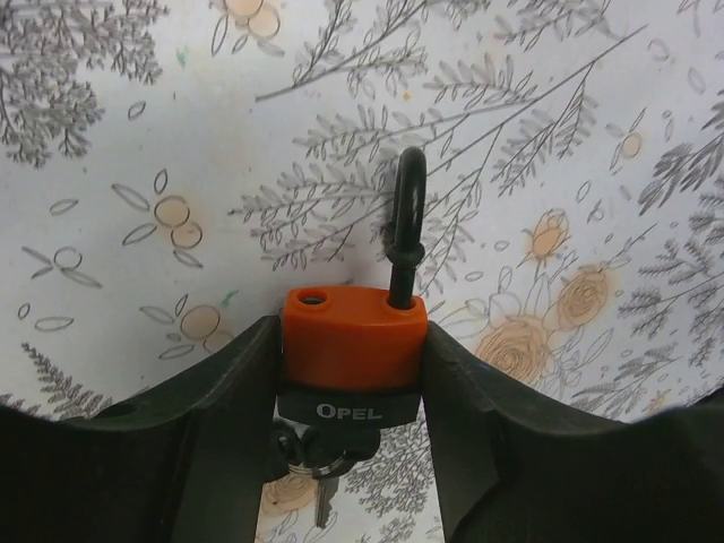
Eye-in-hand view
In this image, the depth of pixel <311, 255> is roughly 15cm.
In this image, the depth of pixel <604, 141> is roughly 17cm.
In this image, the depth of pixel <466, 234> is roughly 16cm.
